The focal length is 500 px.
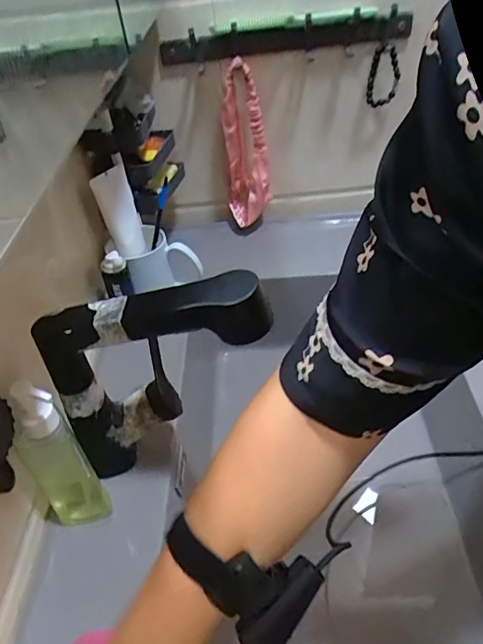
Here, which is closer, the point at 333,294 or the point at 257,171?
the point at 333,294

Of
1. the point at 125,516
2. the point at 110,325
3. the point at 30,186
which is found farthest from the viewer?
the point at 30,186

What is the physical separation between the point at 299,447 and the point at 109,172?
0.44 metres

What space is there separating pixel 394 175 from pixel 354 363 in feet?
0.34

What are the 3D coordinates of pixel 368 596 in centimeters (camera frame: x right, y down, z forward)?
(13.6, 29.5, 53.8)

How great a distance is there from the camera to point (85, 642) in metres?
0.39

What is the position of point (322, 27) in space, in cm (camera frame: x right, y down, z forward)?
(9.9, -36.0, 61.3)

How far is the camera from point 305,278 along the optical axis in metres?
0.72

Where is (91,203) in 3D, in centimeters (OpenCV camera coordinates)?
(-18.4, -14.5, 61.5)

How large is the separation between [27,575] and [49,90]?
598mm

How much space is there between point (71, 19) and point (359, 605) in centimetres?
82.2

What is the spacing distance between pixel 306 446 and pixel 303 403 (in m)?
0.03

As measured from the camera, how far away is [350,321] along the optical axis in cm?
28.2

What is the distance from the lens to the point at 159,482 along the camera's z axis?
0.50 m

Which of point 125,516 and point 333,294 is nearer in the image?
point 333,294

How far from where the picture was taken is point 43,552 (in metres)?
0.46

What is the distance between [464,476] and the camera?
56.3 cm

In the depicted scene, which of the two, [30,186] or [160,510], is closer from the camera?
[160,510]

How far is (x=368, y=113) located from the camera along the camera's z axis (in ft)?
2.35

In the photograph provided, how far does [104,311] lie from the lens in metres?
0.39

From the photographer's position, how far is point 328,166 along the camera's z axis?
30.33 inches

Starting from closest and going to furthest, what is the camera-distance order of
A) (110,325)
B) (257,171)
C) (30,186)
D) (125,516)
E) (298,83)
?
(110,325), (125,516), (298,83), (257,171), (30,186)

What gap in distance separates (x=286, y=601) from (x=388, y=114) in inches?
25.03
